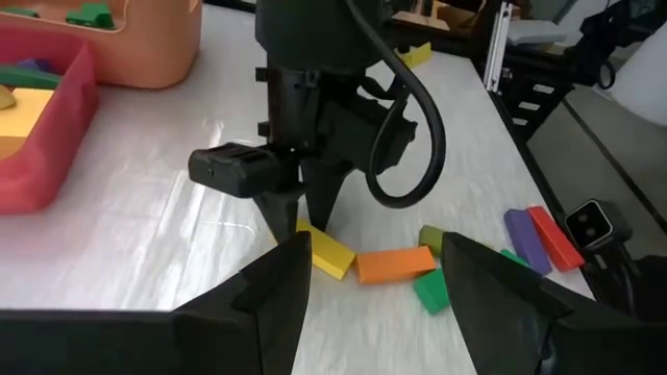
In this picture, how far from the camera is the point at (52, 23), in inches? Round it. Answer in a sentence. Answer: The estimated depth of the point at (52, 23) from the camera is 13 inches.
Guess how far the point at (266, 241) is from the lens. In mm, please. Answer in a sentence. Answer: The camera sees the point at (266, 241) at a depth of 307 millimetres.
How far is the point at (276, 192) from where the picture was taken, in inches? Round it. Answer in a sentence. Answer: The point at (276, 192) sits 9 inches from the camera.
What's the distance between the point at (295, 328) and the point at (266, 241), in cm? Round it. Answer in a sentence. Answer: distance from the point at (295, 328) to the point at (266, 241) is roughly 23 centimetres
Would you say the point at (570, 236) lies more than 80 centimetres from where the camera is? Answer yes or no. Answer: No
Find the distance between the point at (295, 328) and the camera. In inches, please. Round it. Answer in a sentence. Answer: The range from the camera to the point at (295, 328) is 3 inches.
